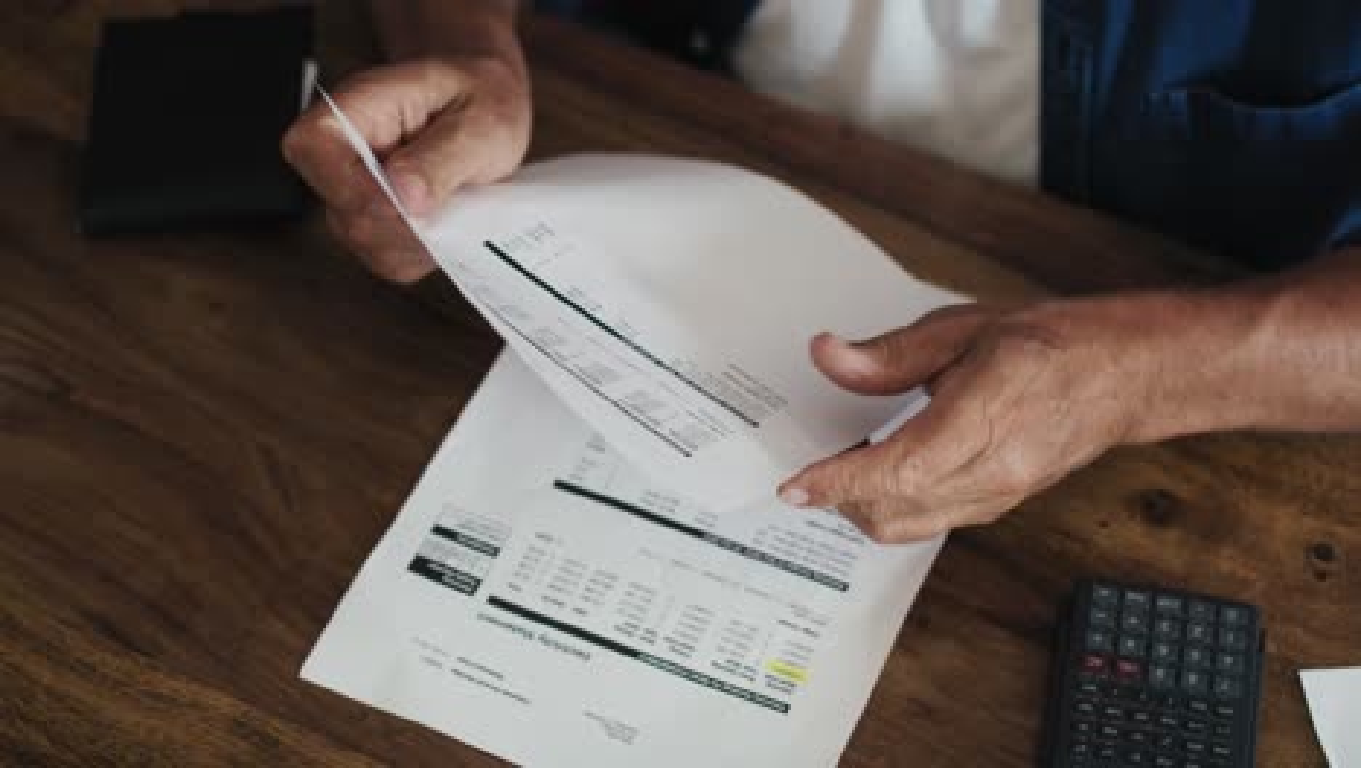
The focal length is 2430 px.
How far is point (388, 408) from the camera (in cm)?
97.5
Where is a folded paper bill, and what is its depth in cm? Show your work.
Location: (676, 306)
Endpoints: (338, 120), (920, 394)
Span in pixels = √((920 − 338)² + (394 − 120)²) = 643 px
True span ≈ 24.0 cm
Depth = focal length × true span ÷ span in pixels = 2430 × 24.0 ÷ 643 = 90.7 cm
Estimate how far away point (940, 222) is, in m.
0.999
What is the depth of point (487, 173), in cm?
95.0
